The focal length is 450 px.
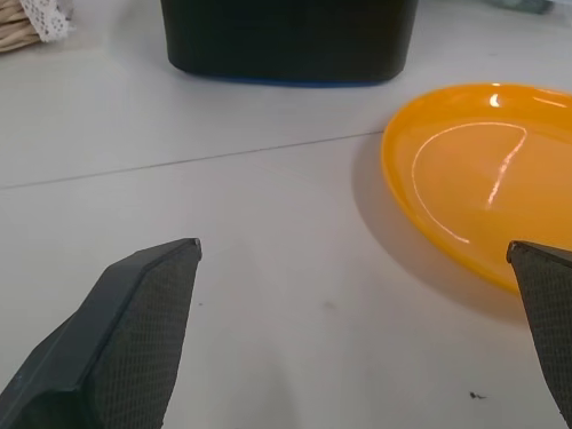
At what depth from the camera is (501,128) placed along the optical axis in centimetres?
30.8

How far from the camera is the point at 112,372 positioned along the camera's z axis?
2.49 inches

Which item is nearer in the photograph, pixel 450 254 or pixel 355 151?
pixel 450 254

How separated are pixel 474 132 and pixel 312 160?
115mm

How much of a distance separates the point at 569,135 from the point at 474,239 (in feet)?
0.479

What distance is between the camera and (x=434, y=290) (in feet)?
0.694

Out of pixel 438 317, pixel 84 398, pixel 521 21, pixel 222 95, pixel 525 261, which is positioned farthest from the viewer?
pixel 521 21

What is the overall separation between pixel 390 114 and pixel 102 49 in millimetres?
267

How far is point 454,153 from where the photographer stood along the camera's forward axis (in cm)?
28.7

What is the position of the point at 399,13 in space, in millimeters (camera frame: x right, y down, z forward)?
(86, -153, 336)

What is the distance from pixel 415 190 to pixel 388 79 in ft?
0.497

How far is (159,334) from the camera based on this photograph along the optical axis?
0.256 feet

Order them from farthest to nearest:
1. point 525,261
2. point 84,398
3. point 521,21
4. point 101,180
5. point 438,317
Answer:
point 521,21 > point 101,180 > point 438,317 > point 525,261 > point 84,398

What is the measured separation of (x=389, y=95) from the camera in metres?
0.356

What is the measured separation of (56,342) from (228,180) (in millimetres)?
217

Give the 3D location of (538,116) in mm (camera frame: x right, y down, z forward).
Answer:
(184, -72, 316)

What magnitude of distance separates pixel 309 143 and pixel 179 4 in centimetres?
15.7

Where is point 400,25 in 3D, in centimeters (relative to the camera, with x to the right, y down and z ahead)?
(8.9, -14.6, 34.3)

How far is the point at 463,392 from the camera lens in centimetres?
16.6

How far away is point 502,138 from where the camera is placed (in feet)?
0.984

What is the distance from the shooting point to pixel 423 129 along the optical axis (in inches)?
11.81

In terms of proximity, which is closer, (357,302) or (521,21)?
(357,302)

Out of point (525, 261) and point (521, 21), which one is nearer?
point (525, 261)
